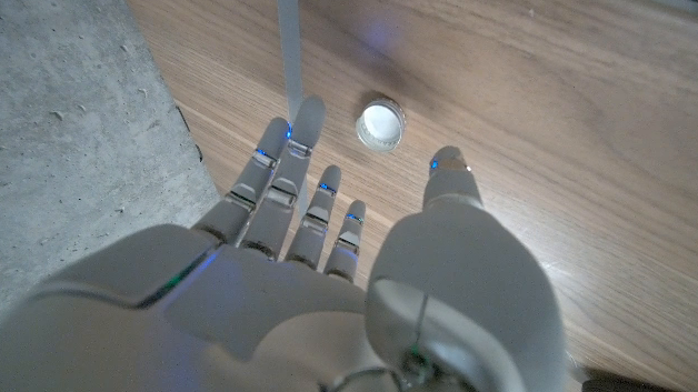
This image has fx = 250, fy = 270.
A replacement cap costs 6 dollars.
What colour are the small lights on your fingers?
Blue
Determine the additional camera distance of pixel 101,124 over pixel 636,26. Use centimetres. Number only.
18.5
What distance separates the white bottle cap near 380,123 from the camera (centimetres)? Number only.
19.8
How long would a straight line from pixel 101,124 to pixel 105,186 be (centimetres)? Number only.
7.9
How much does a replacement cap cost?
6 dollars
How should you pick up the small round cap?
Pinch it gently by its sides between your thumb and a fingertip.
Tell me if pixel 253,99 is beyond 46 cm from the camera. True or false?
False.
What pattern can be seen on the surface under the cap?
It has a streaky wood-grain pattern.
